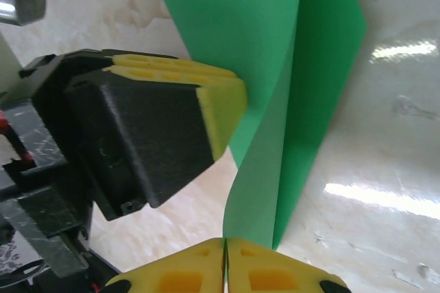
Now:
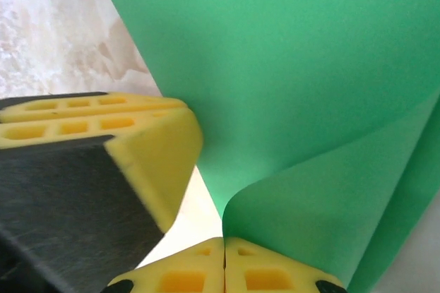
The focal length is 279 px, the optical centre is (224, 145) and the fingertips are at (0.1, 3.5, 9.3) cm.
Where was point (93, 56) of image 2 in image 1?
[121, 11]
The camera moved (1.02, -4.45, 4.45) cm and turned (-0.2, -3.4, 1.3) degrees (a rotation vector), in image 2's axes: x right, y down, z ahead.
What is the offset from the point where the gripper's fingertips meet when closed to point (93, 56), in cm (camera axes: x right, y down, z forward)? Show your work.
In image 1: (121, 11)
Lens distortion: small
With the camera's turn undone = (121, 11) rotated by (0.2, 3.4, -1.3) degrees = (136, 15)
Shift in x = 136 - 93 = 43 px
Pixels from centre = 136 - 224 = -88 px
Depth = (focal length * move right - pixels from centre * move ahead) / shift = (279 * 1.02 - (-88) * 4.45) / 43 = (284.58 - (-391.6)) / 43 = 676.18 / 43 = 15.7 cm
Right of the camera ≈ -7.5 cm
Down from the camera ≈ -5.1 cm
Offset = (right, down, depth) - fingertips = (-7.5, -5.1, 15.7) - (0.1, 3.5, 9.3) = (-7.6, -8.6, 6.4) cm
Between the fingers? no
